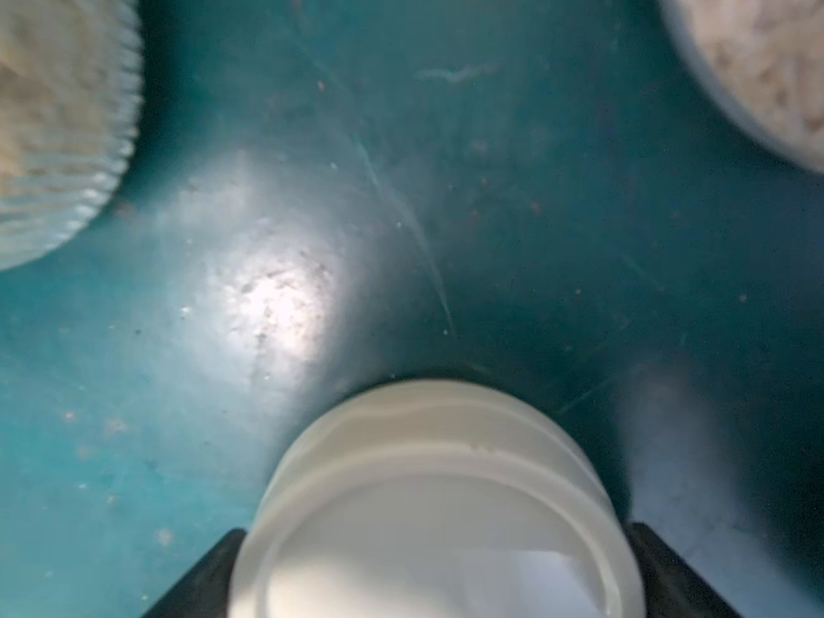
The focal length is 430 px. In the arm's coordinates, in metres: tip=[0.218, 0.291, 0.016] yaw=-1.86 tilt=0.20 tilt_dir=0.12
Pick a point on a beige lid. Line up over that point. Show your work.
Beige lid: pixel (434, 580)
Going straight down, the gripper lands at: (428, 555)
Error right in the picture ≈ 0.003 m
Error up in the picture ≈ 0.011 m (measured in the arm's xy plane; from this camera angle, the point appears below the landing spot)
Picture right, in the arm's axes = (cos(yaw), sin(yaw)) = (cos(-1.86), sin(-1.86)) = (-0.285, -0.958)
Picture up, in the arm's axes = (-sin(yaw), cos(yaw)) = (0.958, -0.285)
Move = error right · picture right + error up · picture up = 0.003 · (-0.285, -0.958) + 0.011 · (0.958, -0.285) = (0.010, -0.006) m
New position = tip + move = (0.218, 0.291) + (0.010, -0.006) = (0.228, 0.285) m
Length of the move = √(0.010² + (-0.006)²) = 0.012 m
Already lined up (within 0.02 m)? 0.012 < 0.02, so yes
